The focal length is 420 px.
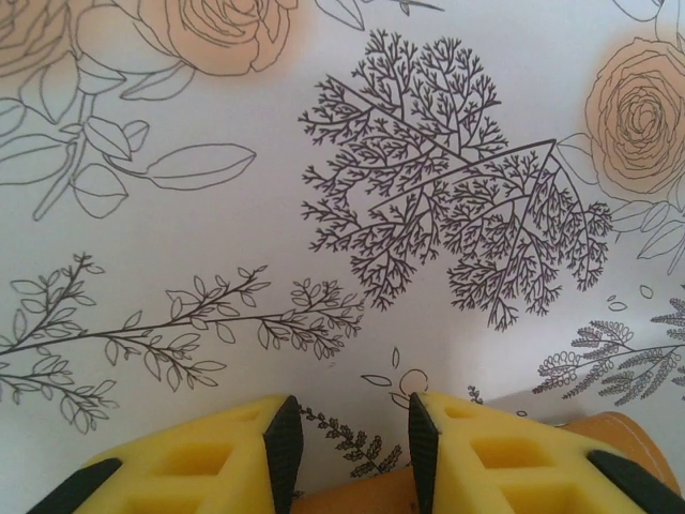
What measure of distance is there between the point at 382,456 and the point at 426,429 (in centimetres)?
2.9

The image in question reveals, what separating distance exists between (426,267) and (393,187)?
0.020 meters

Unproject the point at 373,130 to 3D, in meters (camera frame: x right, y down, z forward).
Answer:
(0.006, -0.027, 0.089)

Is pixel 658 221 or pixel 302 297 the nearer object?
pixel 302 297

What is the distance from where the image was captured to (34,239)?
0.075 m

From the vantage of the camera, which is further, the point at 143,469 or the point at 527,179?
the point at 527,179

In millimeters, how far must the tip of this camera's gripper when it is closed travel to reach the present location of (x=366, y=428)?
8

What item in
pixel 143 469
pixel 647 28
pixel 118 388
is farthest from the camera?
pixel 647 28

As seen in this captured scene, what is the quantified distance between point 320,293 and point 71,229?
0.049 metres

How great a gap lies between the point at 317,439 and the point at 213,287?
0.042 m

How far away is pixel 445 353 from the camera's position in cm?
10.1

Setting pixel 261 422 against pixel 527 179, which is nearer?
pixel 261 422

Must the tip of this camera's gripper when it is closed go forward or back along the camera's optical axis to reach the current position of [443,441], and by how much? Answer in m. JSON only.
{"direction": "back", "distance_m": 0.027}

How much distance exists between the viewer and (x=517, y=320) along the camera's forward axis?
105mm

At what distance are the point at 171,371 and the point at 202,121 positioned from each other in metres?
0.050

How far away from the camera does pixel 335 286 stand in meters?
0.092

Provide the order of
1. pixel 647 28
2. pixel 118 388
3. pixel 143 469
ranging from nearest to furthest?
1. pixel 143 469
2. pixel 118 388
3. pixel 647 28

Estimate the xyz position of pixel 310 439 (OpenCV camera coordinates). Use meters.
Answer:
(-0.008, 0.042, 0.095)

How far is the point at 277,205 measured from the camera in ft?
0.282

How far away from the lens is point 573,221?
0.346 ft

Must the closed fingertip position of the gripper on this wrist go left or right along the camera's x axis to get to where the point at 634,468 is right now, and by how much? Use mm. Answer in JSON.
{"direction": "right", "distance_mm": 39}

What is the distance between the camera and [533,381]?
0.359ft

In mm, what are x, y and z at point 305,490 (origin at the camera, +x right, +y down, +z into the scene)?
(-9, 54, 97)

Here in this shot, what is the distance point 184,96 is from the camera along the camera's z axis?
7.9 cm

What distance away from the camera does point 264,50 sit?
0.266 feet

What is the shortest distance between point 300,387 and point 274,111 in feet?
0.193

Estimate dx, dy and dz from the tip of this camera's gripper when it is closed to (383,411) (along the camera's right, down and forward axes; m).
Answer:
(0.007, 0.002, 0.005)
